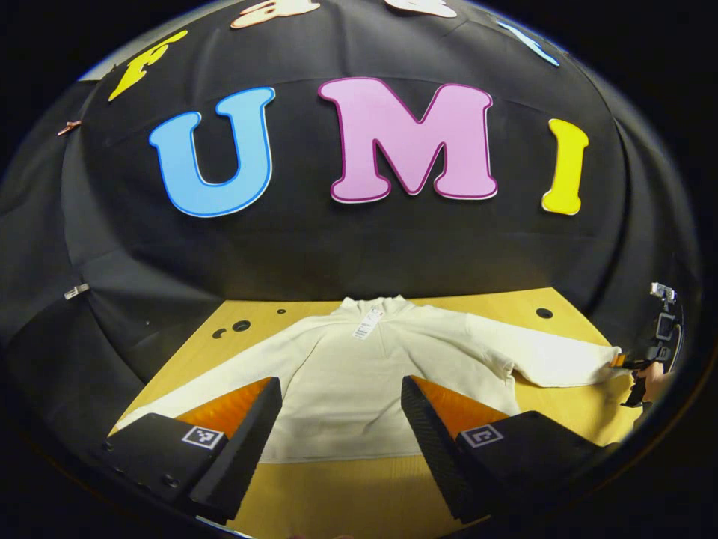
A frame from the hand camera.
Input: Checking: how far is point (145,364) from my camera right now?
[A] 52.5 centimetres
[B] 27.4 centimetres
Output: A
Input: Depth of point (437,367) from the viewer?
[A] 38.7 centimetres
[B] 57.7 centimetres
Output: A
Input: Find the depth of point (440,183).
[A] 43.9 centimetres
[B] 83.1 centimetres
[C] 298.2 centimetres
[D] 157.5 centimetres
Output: A
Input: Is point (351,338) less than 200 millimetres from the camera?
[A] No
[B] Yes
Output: A
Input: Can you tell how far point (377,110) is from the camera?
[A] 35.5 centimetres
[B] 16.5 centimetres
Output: A
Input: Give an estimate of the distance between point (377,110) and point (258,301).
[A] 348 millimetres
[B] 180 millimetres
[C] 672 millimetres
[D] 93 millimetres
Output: C
